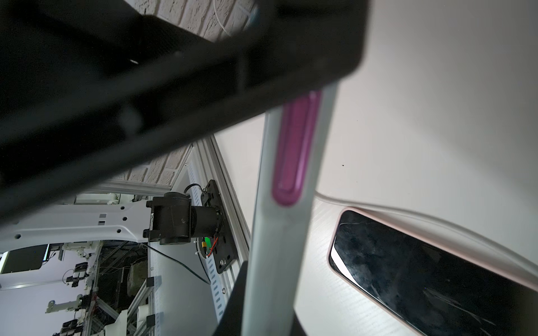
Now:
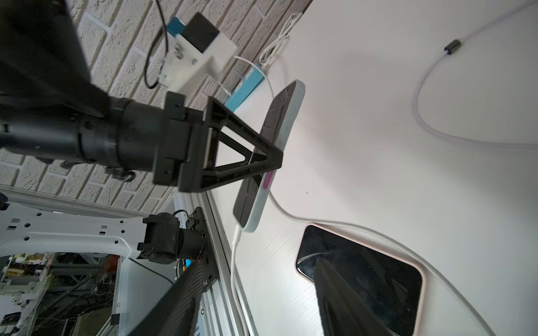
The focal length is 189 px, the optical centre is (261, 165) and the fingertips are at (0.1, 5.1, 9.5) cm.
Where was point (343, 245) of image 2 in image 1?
[398, 242]
